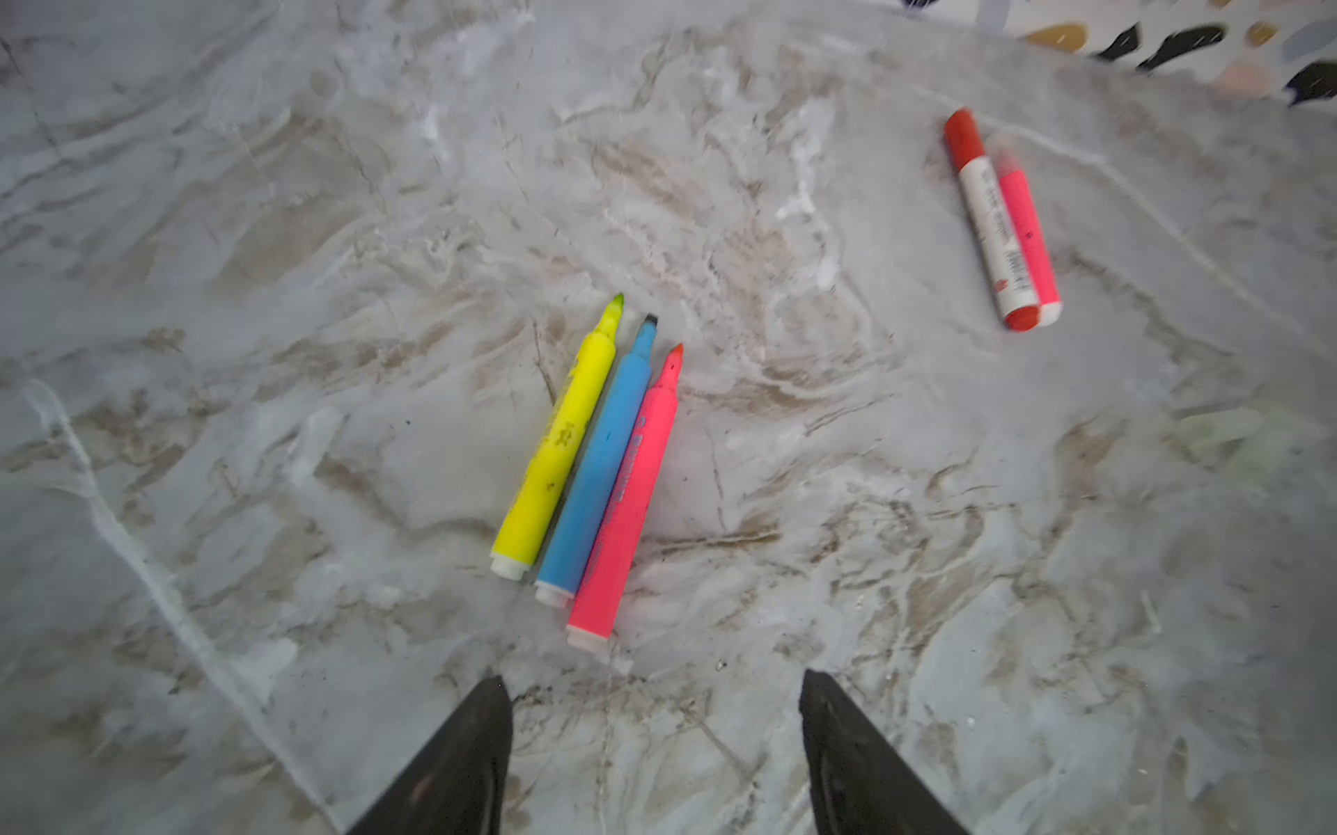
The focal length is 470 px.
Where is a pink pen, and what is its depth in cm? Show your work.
Location: (596, 604)
Opposite edges: (583, 649), (672, 349)
Span in pixels = sqrt((672 - 583)^2 + (649 - 349)^2) = 313 px
Real span: about 11.8 cm
Distance from the camera = focal length * real span / span in pixels = 470 * 11.8 / 313 = 17.7 cm
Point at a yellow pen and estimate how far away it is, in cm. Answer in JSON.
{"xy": [522, 531], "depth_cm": 16.8}
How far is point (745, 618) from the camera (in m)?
0.184
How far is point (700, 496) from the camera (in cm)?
19.8
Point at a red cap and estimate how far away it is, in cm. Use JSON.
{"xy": [963, 134], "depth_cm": 29.3}
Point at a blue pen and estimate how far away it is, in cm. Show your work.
Location: (592, 488)
Opposite edges: (550, 605), (650, 315)
Span in pixels = sqrt((650 - 550)^2 + (605 - 315)^2) = 307 px
Real span: about 12.0 cm
Distance from the camera = focal length * real span / span in pixels = 470 * 12.0 / 307 = 18.4 cm
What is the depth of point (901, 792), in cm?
6.3
